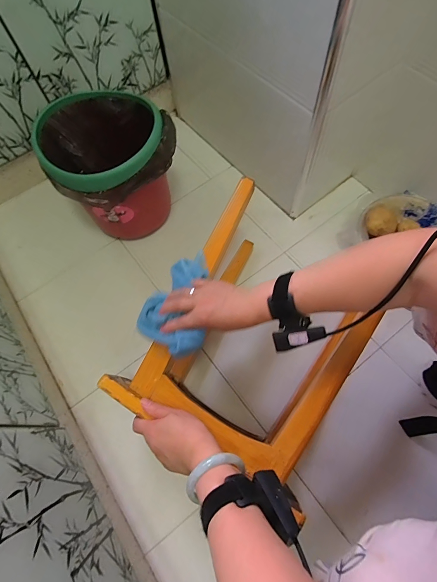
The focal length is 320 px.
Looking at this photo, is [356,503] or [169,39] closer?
[356,503]

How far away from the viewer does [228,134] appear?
0.892m

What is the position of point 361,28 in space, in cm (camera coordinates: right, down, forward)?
(24.5, -44.9, 54.6)

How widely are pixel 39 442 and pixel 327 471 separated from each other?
496 mm

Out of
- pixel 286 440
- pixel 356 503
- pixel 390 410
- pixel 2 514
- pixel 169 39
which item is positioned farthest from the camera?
pixel 169 39

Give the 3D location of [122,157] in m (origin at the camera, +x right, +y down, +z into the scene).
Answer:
(-0.211, -0.293, 0.699)

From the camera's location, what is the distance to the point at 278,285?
0.427 metres

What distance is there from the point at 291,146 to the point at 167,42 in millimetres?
406

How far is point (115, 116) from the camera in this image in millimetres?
669

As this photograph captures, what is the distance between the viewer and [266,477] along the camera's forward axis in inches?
14.61

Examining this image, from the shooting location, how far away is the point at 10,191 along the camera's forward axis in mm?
863

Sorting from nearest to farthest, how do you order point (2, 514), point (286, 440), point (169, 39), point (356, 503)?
point (2, 514) < point (286, 440) < point (356, 503) < point (169, 39)

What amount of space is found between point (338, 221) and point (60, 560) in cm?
80.7

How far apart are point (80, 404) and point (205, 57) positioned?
857mm

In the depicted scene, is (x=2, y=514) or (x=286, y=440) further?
(x=286, y=440)

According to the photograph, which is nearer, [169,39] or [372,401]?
[372,401]

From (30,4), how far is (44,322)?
0.638 meters

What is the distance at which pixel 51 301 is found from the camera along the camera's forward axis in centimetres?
77.3

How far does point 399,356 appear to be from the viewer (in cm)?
66.1

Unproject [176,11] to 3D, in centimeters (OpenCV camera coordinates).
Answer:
(-9.3, -62.1, 70.8)

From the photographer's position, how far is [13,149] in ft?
2.578

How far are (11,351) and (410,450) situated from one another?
74.6 cm

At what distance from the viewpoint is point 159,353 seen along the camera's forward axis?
0.504 metres
